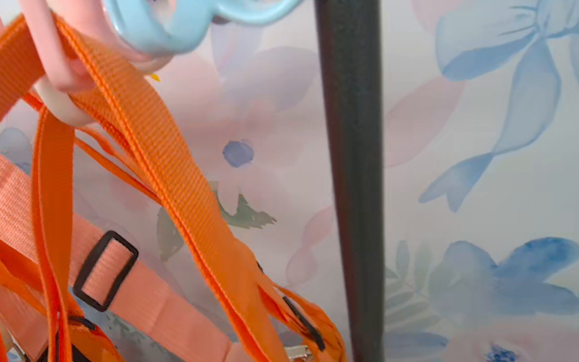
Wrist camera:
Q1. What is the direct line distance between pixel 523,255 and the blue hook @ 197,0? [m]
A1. approximately 0.402 m

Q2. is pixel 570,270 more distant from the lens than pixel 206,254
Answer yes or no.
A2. yes

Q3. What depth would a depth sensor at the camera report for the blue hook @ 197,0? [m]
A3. approximately 0.113 m

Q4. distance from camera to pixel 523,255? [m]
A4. approximately 0.430 m

